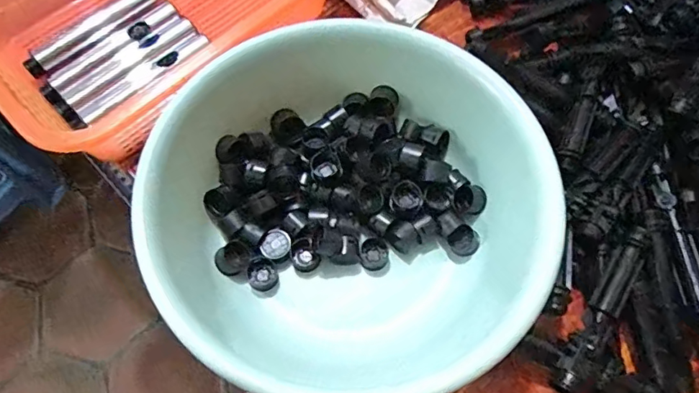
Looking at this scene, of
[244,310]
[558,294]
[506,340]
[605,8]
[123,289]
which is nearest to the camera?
[506,340]

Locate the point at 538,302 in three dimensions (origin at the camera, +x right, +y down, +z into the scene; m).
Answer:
(0.125, 0.071, 0.334)

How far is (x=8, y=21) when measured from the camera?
2.138 feet

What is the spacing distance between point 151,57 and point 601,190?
0.435 m

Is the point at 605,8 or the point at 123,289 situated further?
the point at 123,289

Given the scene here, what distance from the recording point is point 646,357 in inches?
15.22

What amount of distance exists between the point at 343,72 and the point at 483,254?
0.661 ft

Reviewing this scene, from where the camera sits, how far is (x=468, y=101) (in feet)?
1.446

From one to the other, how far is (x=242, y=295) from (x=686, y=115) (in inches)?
16.23

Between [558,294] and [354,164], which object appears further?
[354,164]

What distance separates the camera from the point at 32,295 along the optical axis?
1.143 meters

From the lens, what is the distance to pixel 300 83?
1.460ft

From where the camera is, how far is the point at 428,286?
429mm

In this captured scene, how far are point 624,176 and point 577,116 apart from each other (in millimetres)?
65

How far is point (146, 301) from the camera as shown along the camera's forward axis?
3.891 ft

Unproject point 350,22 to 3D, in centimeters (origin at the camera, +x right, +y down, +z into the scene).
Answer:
(0.1, -14.5, 42.8)

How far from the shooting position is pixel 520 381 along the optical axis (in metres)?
0.399

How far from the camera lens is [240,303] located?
42.2cm

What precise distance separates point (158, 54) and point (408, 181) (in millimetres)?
280

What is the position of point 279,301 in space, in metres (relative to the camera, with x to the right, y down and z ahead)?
(-0.059, 0.088, 0.424)

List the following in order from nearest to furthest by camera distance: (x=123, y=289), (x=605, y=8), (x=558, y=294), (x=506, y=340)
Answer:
(x=506, y=340), (x=558, y=294), (x=605, y=8), (x=123, y=289)

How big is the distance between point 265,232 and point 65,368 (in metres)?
0.890

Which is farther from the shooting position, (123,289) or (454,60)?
(123,289)
